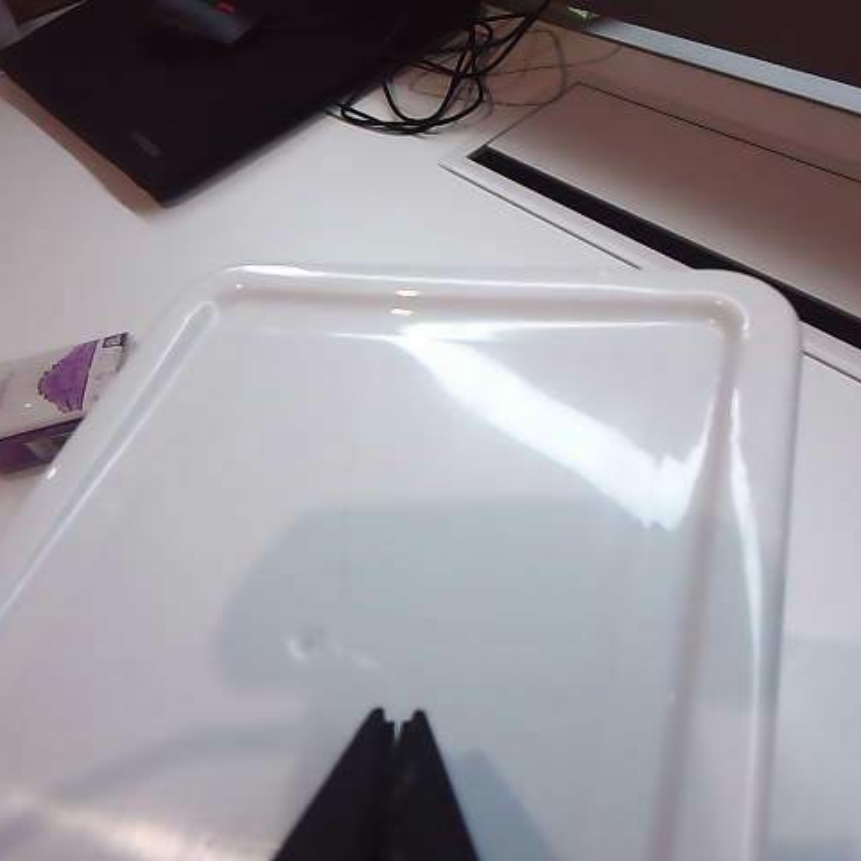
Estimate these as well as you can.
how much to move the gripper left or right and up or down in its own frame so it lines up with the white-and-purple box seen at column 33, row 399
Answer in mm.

Left: 206 mm and down: 109 mm.

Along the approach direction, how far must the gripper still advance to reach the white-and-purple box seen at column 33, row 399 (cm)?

27.0 cm.

